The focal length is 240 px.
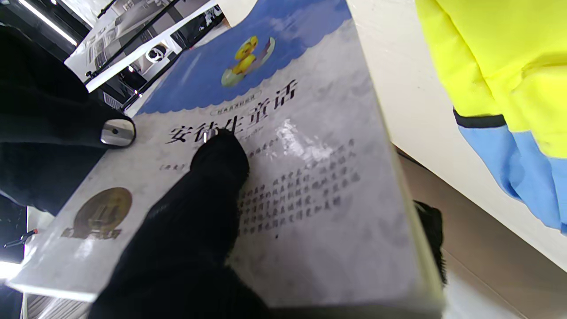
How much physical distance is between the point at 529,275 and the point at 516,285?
0.02 metres

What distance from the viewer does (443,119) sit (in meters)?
0.30

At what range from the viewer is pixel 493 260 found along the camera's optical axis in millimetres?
366

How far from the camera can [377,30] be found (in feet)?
0.94

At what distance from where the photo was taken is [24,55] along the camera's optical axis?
14.1 cm

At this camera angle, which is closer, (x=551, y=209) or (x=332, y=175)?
(x=332, y=175)

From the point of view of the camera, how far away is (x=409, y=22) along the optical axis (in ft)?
0.79

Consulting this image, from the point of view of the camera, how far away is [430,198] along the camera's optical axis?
1.424ft

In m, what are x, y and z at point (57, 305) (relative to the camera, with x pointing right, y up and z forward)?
(-0.514, -0.338, 0.571)

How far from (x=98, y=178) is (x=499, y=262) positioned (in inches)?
20.51

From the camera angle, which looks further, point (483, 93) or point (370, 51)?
point (370, 51)

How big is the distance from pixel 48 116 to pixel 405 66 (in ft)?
1.10

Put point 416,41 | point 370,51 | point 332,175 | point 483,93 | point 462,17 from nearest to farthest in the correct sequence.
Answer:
point 332,175 < point 462,17 < point 483,93 < point 416,41 < point 370,51

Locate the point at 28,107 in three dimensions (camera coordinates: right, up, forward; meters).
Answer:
(-0.116, 0.027, 0.113)

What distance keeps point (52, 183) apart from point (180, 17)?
4.800ft

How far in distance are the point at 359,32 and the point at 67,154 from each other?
0.34m

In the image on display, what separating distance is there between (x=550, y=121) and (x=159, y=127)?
0.23 metres

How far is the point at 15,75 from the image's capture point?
14.0cm

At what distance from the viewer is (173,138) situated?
0.460ft

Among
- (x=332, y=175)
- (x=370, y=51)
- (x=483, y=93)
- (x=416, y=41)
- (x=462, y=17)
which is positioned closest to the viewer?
(x=332, y=175)

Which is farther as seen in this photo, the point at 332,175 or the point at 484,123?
the point at 484,123

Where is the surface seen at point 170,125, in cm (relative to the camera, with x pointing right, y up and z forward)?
(-6.2, 2.4, 15.0)

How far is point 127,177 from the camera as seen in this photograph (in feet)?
0.43
